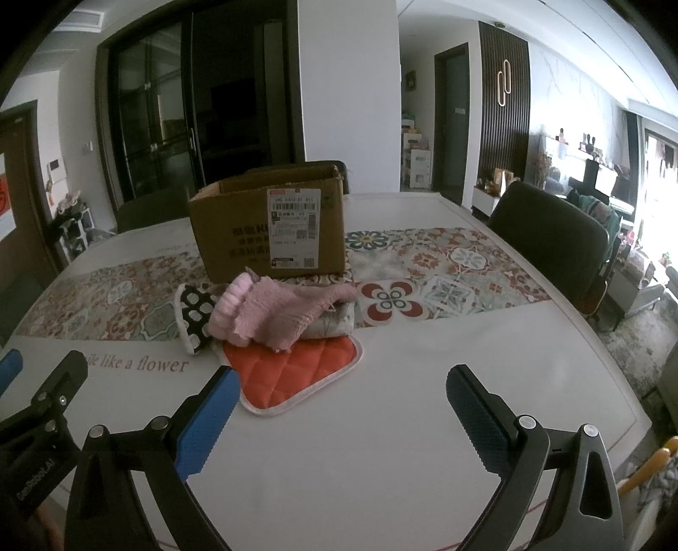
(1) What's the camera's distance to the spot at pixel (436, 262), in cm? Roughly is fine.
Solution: 45 cm
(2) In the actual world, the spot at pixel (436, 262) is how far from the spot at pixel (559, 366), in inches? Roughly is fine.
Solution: 11 in
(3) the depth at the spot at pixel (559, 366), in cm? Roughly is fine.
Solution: 24 cm
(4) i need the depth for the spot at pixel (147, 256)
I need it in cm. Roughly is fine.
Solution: 54 cm
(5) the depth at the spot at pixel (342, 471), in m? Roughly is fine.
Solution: 0.19 m
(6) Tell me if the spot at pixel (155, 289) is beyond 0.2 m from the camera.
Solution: yep
